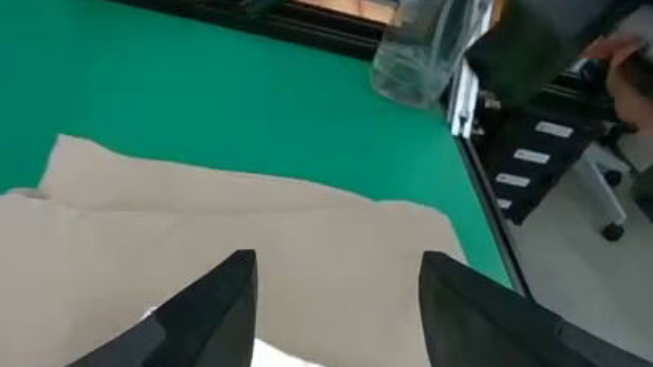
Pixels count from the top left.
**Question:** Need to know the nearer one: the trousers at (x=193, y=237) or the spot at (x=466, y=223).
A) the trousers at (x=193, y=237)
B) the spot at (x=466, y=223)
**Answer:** A)

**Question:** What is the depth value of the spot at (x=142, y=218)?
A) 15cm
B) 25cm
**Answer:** B)

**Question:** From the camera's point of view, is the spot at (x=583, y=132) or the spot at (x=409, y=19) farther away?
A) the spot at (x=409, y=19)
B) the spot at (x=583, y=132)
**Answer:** B)

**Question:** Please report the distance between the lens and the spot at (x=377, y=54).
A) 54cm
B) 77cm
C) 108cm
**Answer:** A)

